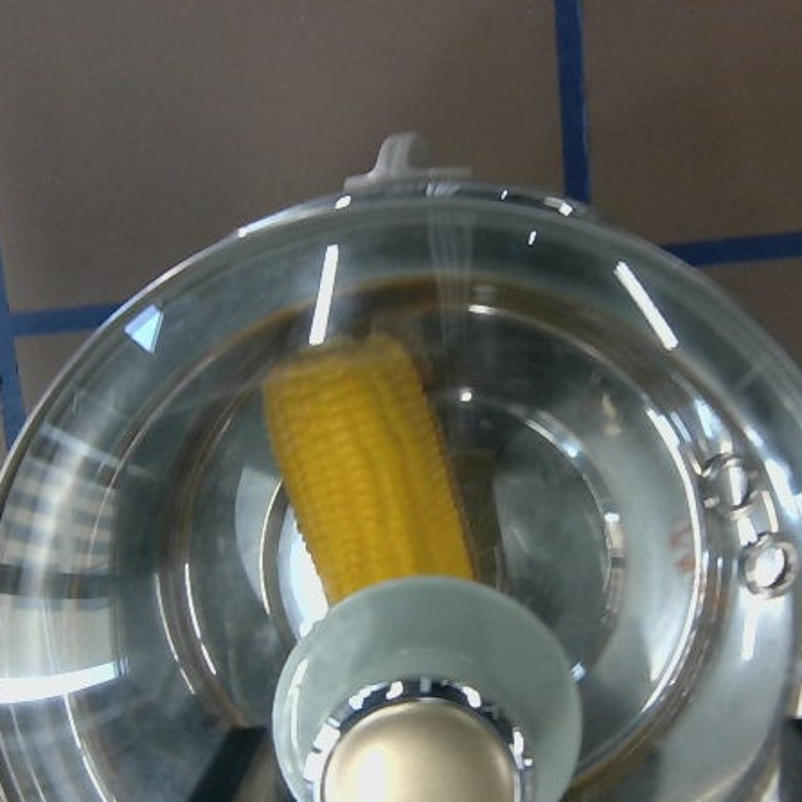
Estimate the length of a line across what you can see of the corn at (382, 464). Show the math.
Actual size ≈ 4.9 cm
Edge pixels: (289, 494), (443, 446)
Size in pixels = sqrt((443 - 289)^2 + (494 - 446)^2) = 161 px
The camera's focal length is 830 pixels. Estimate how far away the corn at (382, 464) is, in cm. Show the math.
Depth = focal length * actual size / size in pixels = 830 * 4.9 / 161 = 25.3 cm
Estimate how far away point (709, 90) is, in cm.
31.6
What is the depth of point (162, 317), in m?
0.200
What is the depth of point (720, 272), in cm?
32.7
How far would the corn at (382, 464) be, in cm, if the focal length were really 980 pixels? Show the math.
Depth = focal length * actual size / size in pixels = 980 * 4.9 / 161 = 29.8 cm
